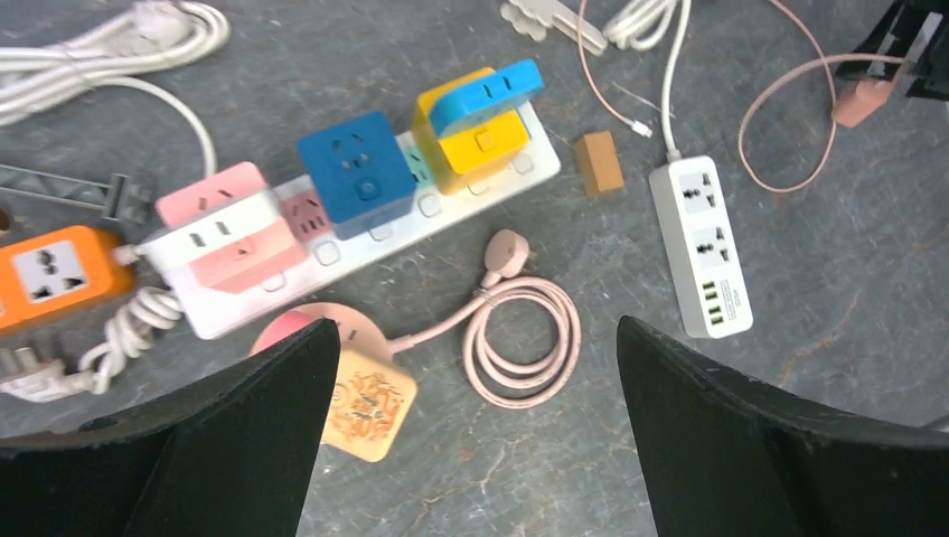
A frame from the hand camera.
Which side of the blue cube at (350, 153) is the white power strip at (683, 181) not on, left or right?
left
Which way, right or left in the camera view, would the blue cube at (350, 153) need to slide to close the horizontal gap with the white power strip?
right
